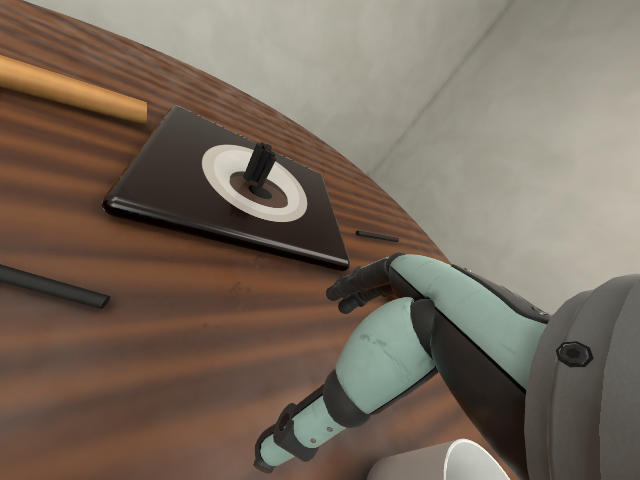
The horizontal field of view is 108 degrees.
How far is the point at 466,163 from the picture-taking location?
2465mm

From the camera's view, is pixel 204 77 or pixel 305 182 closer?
pixel 305 182

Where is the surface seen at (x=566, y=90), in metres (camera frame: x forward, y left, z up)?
(1.921, -2.049, 1.243)

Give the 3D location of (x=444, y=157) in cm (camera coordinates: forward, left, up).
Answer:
(265.3, -142.9, 94.7)

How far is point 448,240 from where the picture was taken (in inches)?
99.57

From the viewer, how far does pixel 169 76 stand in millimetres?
545

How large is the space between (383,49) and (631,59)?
71.44 inches

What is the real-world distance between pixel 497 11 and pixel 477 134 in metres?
1.207

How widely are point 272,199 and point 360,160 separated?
121.34 inches

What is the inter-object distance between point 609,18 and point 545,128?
817 mm

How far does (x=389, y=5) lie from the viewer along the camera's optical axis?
1.983 m

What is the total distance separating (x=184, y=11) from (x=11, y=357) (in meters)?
2.338

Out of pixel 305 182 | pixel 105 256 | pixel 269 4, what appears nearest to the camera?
pixel 105 256

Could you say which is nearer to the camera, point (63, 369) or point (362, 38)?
point (63, 369)

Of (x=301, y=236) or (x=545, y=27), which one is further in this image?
(x=545, y=27)

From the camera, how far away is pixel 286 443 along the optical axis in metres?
0.085

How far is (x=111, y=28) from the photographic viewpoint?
5.116 feet

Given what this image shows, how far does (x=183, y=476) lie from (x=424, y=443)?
0.264 m

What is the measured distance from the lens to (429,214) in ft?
8.936

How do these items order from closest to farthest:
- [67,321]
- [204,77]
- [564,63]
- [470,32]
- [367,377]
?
[367,377], [67,321], [204,77], [564,63], [470,32]

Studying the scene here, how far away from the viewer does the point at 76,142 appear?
0.957ft

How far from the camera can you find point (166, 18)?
5.278 feet

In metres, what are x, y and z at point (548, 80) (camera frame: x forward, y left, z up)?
(2.016, -1.993, 1.391)
